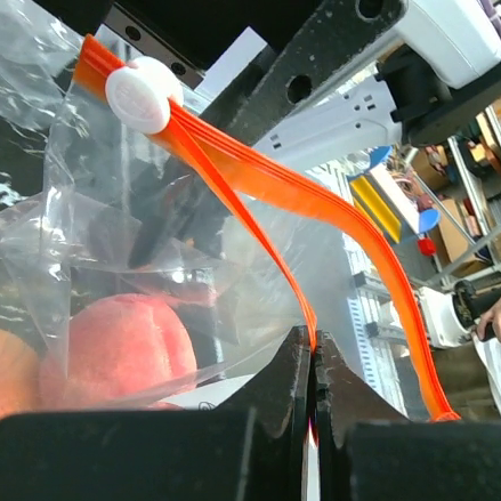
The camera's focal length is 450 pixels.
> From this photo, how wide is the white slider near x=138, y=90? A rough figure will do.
about 2 cm
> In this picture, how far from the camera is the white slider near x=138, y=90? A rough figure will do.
about 12 cm
